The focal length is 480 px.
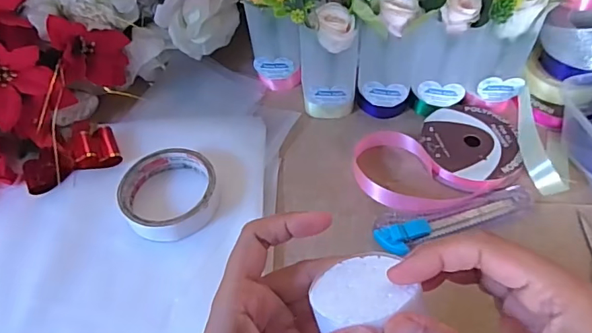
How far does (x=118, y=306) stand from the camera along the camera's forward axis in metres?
0.382

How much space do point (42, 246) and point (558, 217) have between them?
449 mm

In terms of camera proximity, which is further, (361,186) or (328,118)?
(328,118)

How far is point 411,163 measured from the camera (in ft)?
1.537

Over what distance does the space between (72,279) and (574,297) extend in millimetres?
356

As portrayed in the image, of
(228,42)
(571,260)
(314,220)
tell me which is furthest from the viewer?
(228,42)

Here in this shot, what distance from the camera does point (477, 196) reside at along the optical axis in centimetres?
43.1

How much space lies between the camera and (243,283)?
0.244 metres

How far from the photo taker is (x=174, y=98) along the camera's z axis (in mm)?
527

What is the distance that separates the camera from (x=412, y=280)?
0.738 ft

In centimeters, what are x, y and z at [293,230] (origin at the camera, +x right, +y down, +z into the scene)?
(-0.2, 3.4, 25.8)

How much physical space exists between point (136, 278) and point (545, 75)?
431 millimetres

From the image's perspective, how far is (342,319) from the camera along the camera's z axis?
0.717 feet

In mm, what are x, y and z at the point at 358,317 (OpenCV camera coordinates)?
(28, 66, 217)

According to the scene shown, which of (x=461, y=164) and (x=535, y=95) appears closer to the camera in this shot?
(x=461, y=164)

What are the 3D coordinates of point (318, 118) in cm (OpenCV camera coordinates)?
(2.4, -5.2, 51.7)

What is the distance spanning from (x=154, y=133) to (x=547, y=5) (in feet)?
1.281

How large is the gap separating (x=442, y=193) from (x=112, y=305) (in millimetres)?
296

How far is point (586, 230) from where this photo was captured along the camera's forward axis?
41.5 centimetres

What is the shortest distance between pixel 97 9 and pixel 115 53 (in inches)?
1.91

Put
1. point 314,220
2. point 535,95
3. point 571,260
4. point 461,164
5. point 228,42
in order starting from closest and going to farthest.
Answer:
point 314,220, point 571,260, point 461,164, point 535,95, point 228,42

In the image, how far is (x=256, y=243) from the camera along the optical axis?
254 mm
